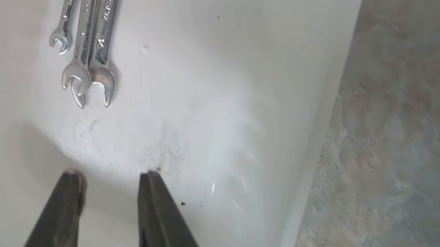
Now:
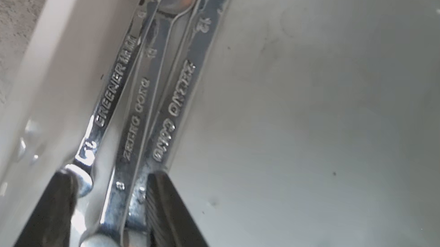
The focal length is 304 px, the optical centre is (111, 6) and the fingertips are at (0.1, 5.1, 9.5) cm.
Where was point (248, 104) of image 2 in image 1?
out of view
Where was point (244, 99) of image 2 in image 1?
out of view
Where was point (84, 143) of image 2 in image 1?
[61, 17]
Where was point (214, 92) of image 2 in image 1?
out of view
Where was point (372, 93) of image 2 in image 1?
out of view
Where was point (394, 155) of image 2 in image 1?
out of view
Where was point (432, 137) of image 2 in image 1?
out of view
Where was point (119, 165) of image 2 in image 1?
[83, 27]
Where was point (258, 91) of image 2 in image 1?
out of view
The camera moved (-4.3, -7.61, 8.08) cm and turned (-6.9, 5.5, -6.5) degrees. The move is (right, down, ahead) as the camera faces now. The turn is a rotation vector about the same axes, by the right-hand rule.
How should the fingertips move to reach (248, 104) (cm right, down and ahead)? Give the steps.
In image 1: out of view, so can't triangulate
Depth by eye ≈ 12.4 cm
Right of the camera ≈ 5.6 cm
Down from the camera ≈ 3.7 cm
Offset = (right, down, depth) - fingertips = (5.6, 3.7, 12.4) - (0.1, 5.1, 9.5) = (5.5, -1.4, 2.9) cm
Is that point where the fingertips would close? no
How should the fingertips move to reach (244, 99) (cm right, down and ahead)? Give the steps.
In image 1: out of view, so can't triangulate
Depth by eye ≈ 12.4 cm
Right of the camera ≈ 5.4 cm
Down from the camera ≈ 3.5 cm
Offset = (right, down, depth) - fingertips = (5.4, 3.5, 12.4) - (0.1, 5.1, 9.5) = (5.3, -1.6, 2.9) cm
Is that point where the fingertips would close? no
